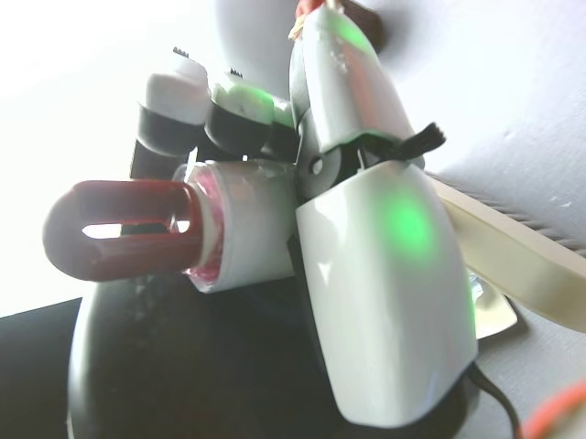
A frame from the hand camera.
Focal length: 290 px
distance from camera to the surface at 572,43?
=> It's roughly 0.151 metres from the lens.
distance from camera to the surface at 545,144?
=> It's roughly 0.173 metres from the lens.
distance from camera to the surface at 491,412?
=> It's roughly 0.235 metres from the lens.
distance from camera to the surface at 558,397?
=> It's roughly 0.189 metres from the lens.
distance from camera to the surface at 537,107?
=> It's roughly 0.172 metres from the lens.
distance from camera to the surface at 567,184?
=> It's roughly 0.167 metres from the lens.
